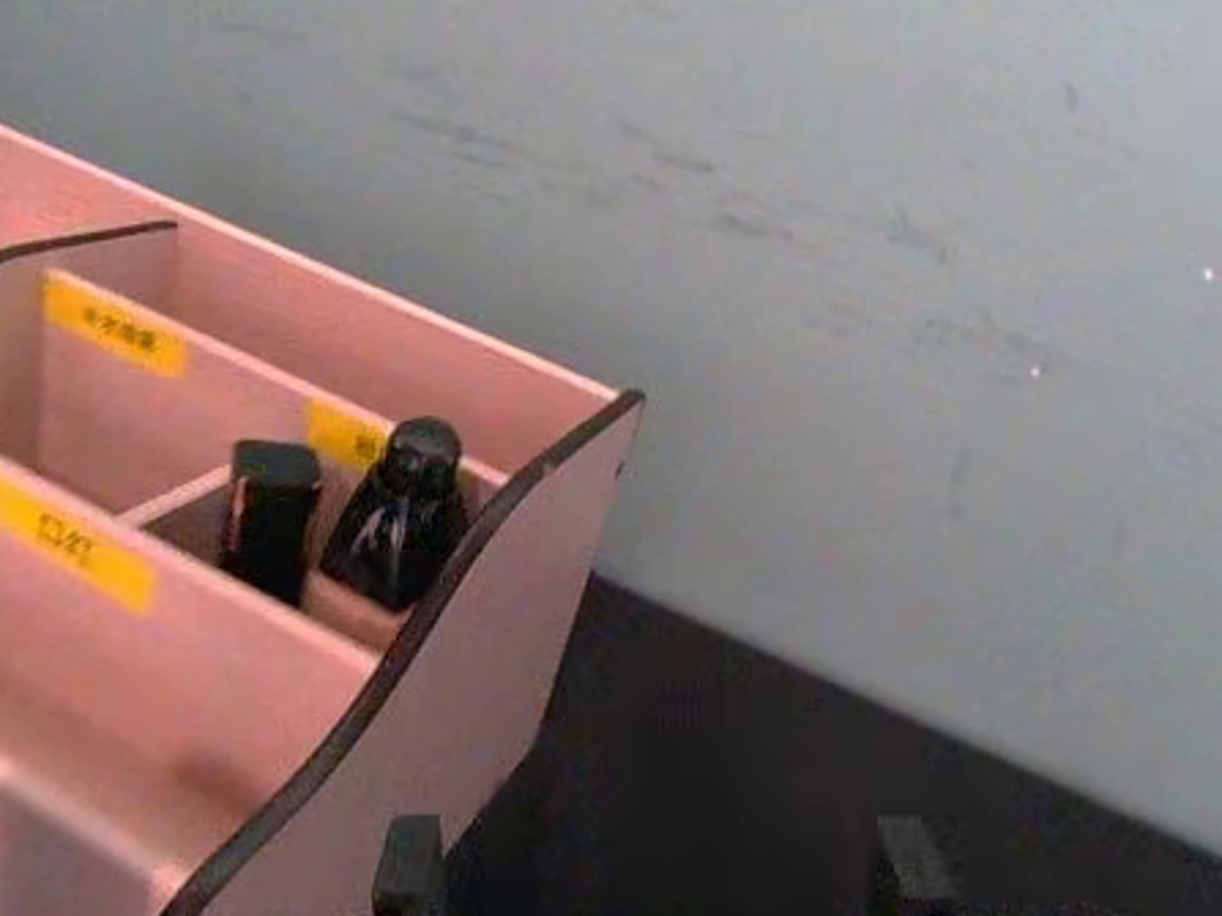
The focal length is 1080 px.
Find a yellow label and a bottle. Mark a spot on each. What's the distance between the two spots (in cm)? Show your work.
Yellow label: pixel (17, 509), depth ≈ 25.2 cm
Bottle: pixel (400, 529), depth ≈ 24.2 cm
Difference across the image ≈ 9.3 cm
Depth difference = 25.2 - 24.2 = 1.0 cm
Straight-line distance = √(difference across the image² + depth difference²) = √(9.3² + 1.0²) = 9.4 cm
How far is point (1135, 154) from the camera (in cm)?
35.8
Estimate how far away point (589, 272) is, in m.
0.440
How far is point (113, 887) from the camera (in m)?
0.193
